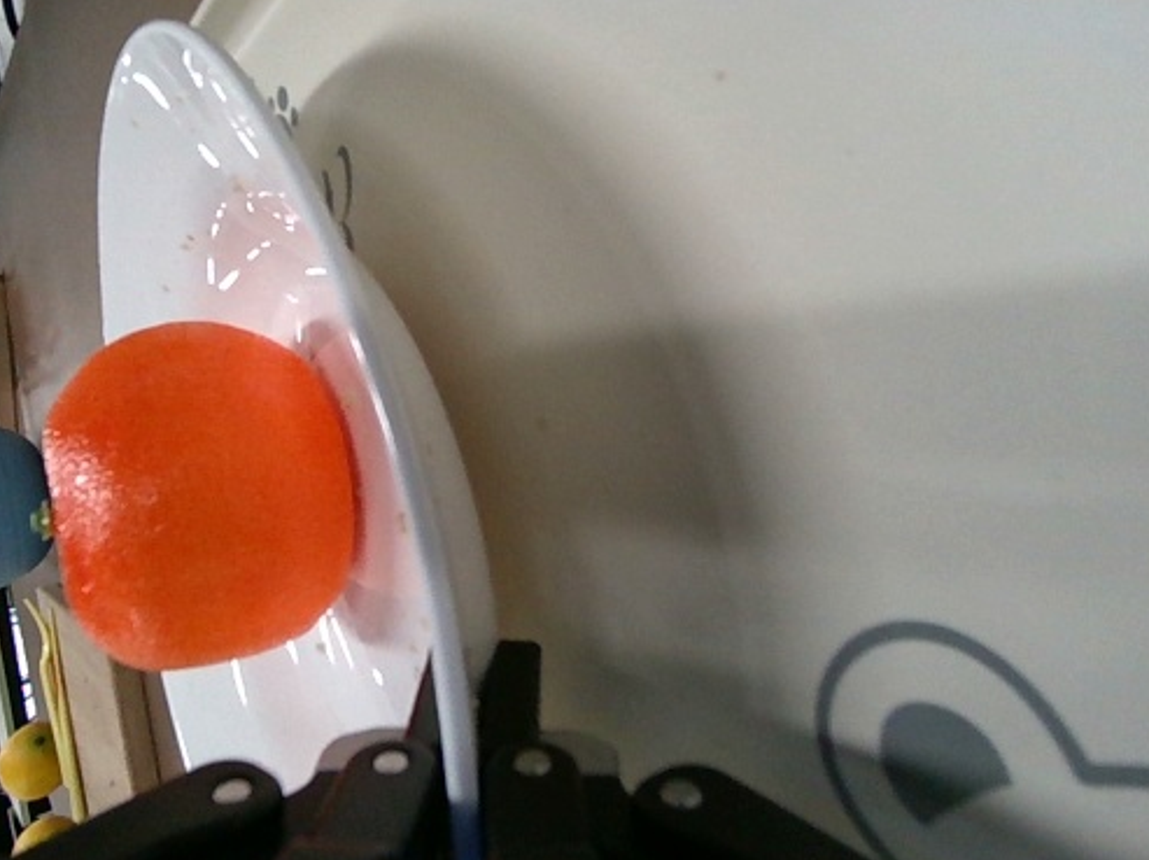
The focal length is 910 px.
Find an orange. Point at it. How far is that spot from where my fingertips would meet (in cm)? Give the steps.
Where the fingertips would meet: at (489, 697), depth ~ 16.4 cm
Orange: at (194, 441), depth ~ 17.7 cm
Forward = object depth - fingertip depth = 17.7 - 16.4 = 1.3 cm
Right of the fingertips ~ -5.9 cm
Down from the fingertips ~ -4.6 cm
Distance = sqrt(forward**2 + right**2 + down**2) = sqrt(1.3**2 + (-5.9)**2 + (-4.6)**2) = 7.6 cm
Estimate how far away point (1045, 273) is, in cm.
8.7
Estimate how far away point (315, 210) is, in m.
0.125
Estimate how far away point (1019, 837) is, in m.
0.097
